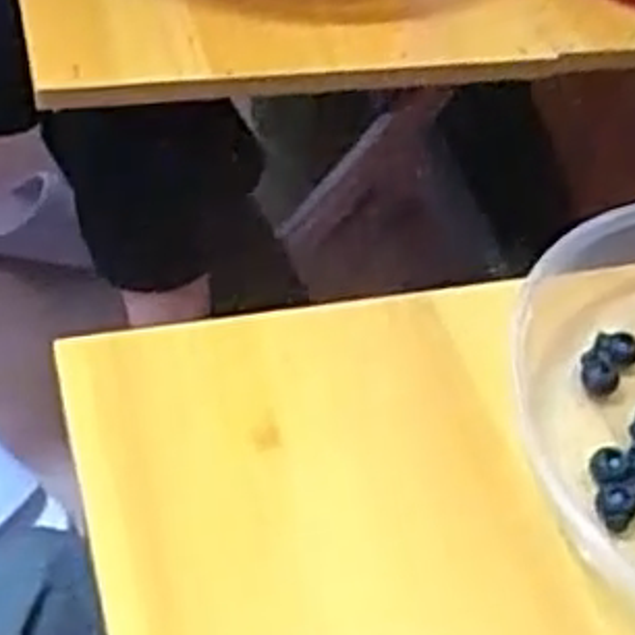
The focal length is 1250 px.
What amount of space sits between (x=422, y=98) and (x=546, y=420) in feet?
1.618

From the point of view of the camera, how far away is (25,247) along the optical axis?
3.963 ft

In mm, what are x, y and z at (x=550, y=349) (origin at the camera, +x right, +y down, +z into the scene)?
(100, 13, 548)

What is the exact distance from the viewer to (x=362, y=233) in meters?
1.037

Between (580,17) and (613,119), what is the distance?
248 mm

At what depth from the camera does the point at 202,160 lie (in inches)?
38.52

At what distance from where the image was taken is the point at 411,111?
978mm

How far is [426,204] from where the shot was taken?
3.355 feet

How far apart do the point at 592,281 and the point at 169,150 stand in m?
0.467

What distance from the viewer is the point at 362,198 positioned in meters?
1.023

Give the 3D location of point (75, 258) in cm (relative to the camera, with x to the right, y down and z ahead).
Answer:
(-23.5, -5.8, 119.8)

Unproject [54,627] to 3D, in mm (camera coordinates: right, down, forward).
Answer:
(-124, 146, 597)

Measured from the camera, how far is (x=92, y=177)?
982mm

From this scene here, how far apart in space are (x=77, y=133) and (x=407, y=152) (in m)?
0.264

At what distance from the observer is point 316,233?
1032 millimetres

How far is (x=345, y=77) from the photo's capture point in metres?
0.683
